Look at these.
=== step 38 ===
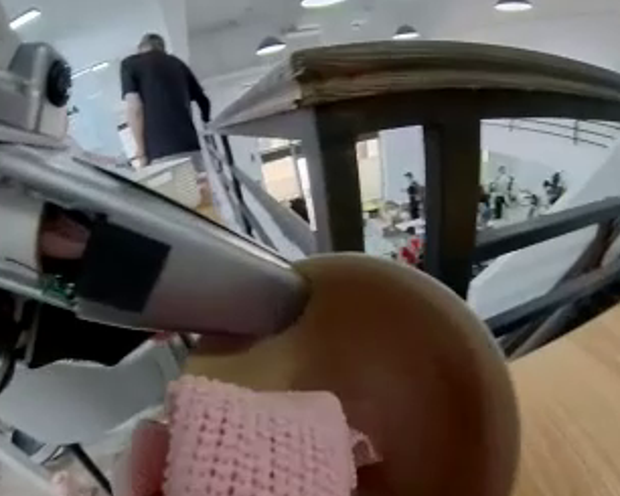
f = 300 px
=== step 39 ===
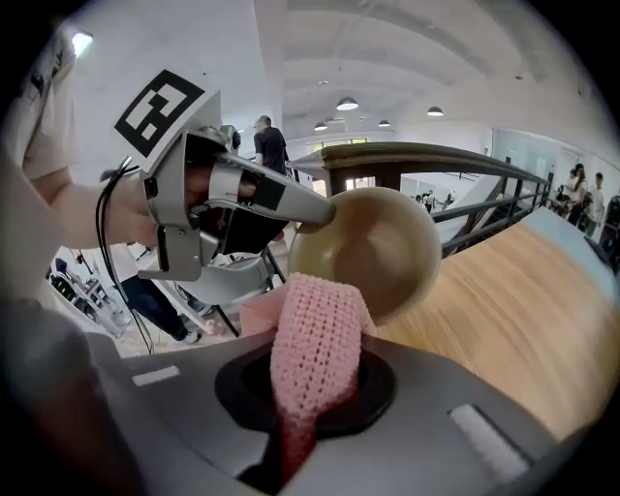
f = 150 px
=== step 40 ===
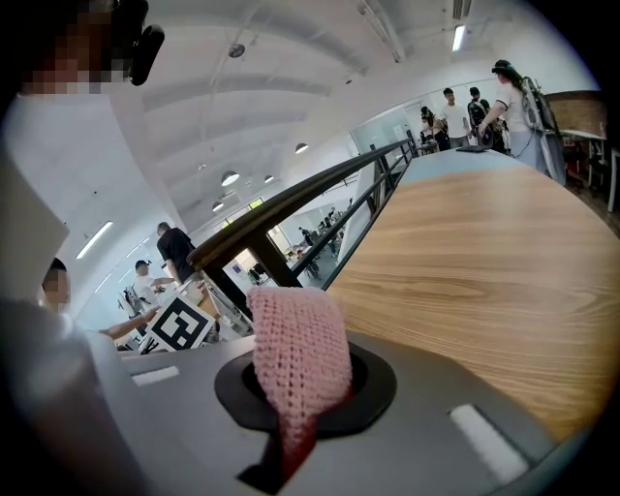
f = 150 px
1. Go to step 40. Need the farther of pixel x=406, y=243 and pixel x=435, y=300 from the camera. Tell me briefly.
I think pixel x=406, y=243.
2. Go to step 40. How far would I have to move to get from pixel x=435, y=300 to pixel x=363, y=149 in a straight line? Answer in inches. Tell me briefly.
My estimate is 238.0 inches.
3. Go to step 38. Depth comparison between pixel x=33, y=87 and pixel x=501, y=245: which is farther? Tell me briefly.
That's pixel x=501, y=245.
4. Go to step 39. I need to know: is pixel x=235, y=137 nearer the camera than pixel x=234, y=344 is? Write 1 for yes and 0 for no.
0
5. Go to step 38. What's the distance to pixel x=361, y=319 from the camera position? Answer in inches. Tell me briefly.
4.4 inches.
